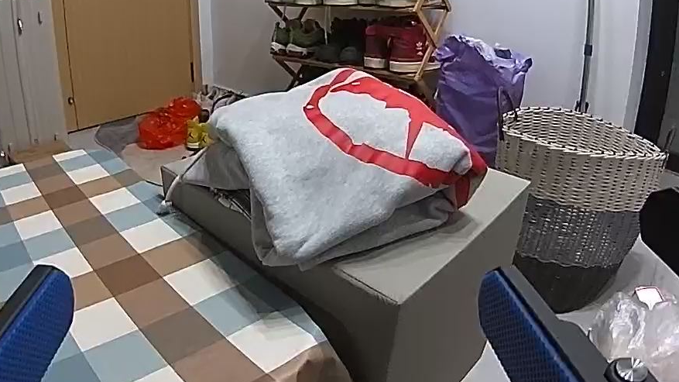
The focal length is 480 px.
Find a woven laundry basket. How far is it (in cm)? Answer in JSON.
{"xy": [591, 173], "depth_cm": 83.6}
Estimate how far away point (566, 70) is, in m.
1.221
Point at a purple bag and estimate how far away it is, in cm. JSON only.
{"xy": [478, 76], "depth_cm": 117.5}
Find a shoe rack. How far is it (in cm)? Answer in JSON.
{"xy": [431, 12], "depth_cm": 139.5}
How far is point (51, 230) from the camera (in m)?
0.577
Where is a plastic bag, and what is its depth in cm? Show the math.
Location: (165, 128)
Edges: (139, 143), (200, 110)
Apparent size = sqrt((200 - 139)^2 + (143 - 110)^2) = 69 px
Real size: about 29.9 cm
Distance from the camera = focal length * real size / apparent size = 480 * 29.9 / 69 = 208.0 cm
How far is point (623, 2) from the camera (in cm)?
104.3
